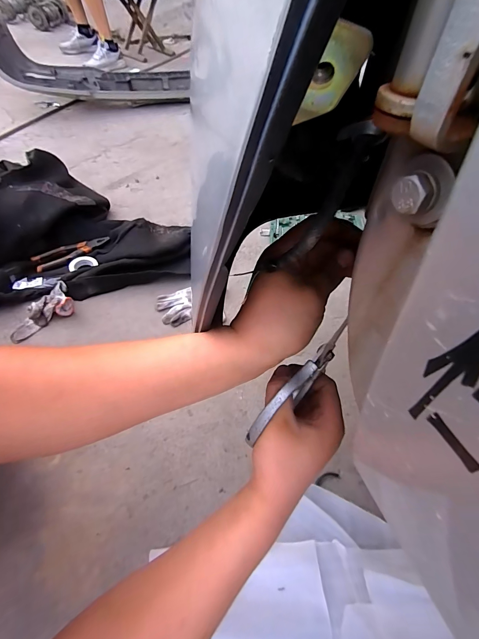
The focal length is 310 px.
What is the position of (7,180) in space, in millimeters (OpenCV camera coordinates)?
(-619, -371, 838)

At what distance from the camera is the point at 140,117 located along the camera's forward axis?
1.572 m

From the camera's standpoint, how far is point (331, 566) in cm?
50.4

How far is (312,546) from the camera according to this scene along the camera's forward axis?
1.710 feet

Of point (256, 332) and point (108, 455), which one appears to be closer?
point (256, 332)

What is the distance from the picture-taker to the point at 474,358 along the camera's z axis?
81 mm

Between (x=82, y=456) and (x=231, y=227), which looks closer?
(x=231, y=227)

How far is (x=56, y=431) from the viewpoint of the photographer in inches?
10.30

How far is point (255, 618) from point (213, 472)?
21.3 centimetres

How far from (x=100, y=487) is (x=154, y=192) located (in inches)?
38.22

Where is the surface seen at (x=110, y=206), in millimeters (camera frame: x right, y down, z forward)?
(-429, -375, 1041)

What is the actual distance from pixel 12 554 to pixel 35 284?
58.3cm

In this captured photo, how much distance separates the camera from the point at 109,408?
0.867 feet

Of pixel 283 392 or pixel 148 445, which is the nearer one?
pixel 283 392

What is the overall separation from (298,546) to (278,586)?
0.063 m

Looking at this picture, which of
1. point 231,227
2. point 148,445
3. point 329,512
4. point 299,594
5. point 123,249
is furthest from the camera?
point 123,249

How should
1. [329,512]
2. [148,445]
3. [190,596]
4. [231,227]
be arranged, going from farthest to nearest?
[148,445], [329,512], [190,596], [231,227]

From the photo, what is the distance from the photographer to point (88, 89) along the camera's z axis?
1518 millimetres

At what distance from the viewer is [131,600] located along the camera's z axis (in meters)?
0.269

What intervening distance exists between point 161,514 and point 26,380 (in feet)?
1.385

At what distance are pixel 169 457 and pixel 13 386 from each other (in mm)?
417

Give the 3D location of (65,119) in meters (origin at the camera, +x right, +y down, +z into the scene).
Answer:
(-0.827, -0.949, 1.492)

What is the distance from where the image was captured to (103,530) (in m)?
0.537
